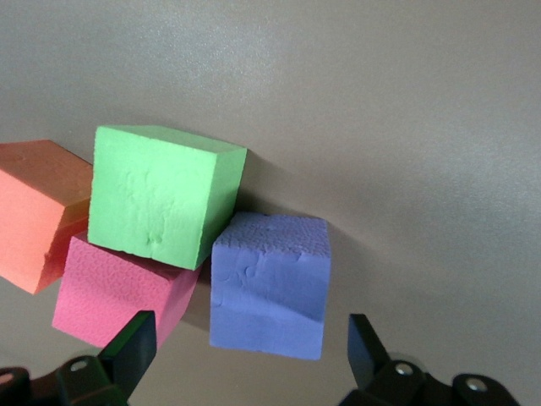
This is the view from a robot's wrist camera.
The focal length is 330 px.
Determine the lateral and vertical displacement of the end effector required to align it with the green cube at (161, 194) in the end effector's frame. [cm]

left 4.3, up 6.8

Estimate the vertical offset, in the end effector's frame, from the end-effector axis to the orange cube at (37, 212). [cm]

up 5.8

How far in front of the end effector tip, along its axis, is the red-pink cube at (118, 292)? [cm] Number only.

1.1

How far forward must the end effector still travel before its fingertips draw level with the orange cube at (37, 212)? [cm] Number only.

0.9

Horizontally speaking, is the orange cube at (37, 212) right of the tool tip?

No

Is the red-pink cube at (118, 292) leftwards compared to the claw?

Yes

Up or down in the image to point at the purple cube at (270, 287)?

up

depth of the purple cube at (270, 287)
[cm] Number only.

16.3

